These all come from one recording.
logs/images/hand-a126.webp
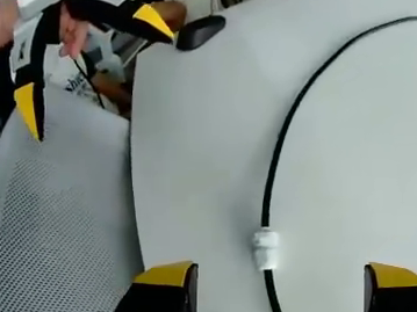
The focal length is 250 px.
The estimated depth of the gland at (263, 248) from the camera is 0.168 m.
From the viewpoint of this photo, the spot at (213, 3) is 1.514 m away.
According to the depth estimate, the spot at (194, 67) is 0.361 m from the camera.
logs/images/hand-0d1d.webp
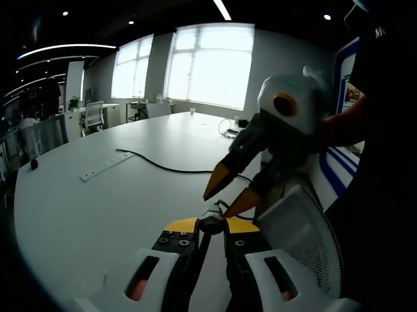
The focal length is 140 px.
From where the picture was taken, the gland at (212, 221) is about 0.105 m away.
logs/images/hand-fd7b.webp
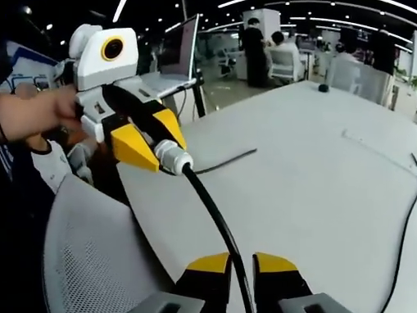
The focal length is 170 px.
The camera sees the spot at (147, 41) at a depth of 3.992 m.
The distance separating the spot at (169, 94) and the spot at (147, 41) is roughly 4.976 m.
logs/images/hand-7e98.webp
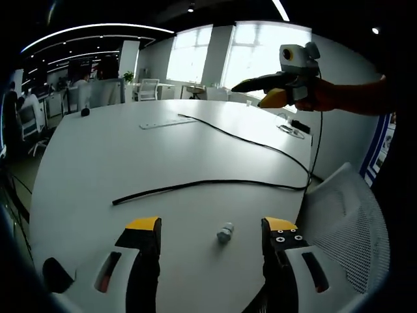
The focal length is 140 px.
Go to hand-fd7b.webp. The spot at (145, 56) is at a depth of 4.128 m.
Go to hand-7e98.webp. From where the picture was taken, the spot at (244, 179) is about 0.353 m away.
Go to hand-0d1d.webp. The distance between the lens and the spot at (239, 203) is 0.143 m.
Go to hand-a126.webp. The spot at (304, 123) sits 0.228 m from the camera.
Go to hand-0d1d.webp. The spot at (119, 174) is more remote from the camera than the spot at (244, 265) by 0.393 m.
